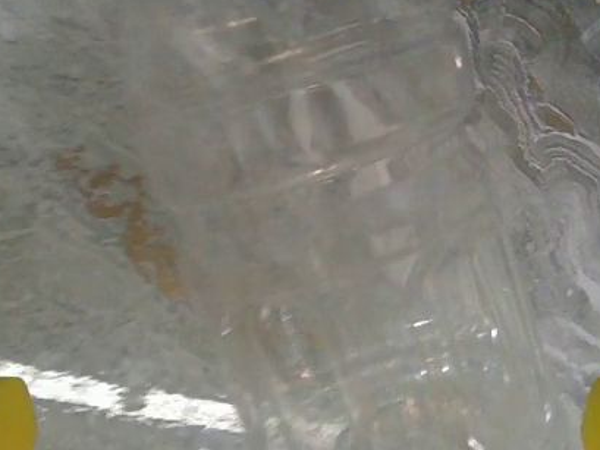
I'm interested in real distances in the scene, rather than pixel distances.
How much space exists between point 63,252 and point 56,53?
0.04 metres

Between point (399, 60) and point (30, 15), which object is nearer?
point (30, 15)

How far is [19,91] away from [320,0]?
7.2 cm

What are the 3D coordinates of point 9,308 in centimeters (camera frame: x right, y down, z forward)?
(-6.7, 1.9, 13.2)

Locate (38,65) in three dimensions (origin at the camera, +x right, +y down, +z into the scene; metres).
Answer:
(-0.056, -0.034, 0.121)

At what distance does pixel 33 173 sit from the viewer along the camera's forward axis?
127 mm

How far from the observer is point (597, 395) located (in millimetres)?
91

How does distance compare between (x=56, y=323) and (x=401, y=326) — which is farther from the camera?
(x=401, y=326)

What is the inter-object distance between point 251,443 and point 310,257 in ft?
0.18

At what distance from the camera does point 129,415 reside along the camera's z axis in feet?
0.49

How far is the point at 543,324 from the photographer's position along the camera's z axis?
0.19m

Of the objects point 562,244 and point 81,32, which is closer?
point 81,32

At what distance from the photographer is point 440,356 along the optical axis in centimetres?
17.6

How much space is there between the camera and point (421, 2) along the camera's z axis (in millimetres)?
146

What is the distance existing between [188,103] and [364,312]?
7.5 cm

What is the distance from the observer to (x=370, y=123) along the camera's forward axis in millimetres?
150

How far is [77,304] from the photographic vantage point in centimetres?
13.7

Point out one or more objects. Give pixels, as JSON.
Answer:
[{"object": "clear bottle", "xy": [336, 210]}]
